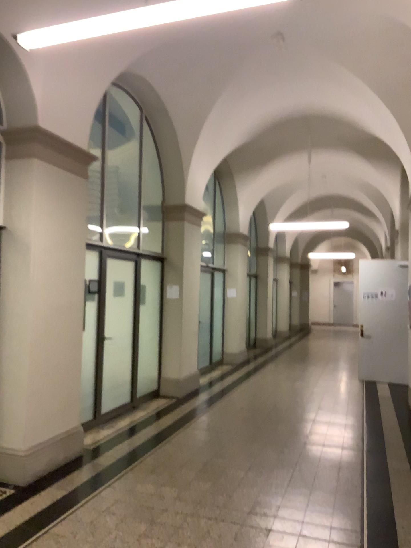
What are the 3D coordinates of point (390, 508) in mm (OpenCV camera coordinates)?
(1421, 1799, 3567)

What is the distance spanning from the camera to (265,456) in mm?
4517

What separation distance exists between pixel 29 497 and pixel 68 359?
4.08ft

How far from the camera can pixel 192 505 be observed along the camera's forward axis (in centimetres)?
351

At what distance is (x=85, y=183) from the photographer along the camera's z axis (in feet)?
15.7

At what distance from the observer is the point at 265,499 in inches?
143

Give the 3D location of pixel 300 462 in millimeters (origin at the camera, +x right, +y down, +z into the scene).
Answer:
(890, 1776, 4357)

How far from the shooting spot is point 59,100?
169 inches

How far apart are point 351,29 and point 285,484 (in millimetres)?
4294

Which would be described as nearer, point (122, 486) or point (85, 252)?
point (122, 486)

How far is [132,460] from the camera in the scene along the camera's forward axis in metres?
4.23

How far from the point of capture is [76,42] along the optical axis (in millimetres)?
4174

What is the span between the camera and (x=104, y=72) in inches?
185

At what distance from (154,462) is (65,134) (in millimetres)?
3188

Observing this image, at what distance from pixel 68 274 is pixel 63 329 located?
0.53 meters

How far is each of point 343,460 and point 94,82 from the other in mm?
4406

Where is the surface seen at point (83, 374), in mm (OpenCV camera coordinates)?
(-1275, 1052, 4817)

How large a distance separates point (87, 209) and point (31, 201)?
83 centimetres

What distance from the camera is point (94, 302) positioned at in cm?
488
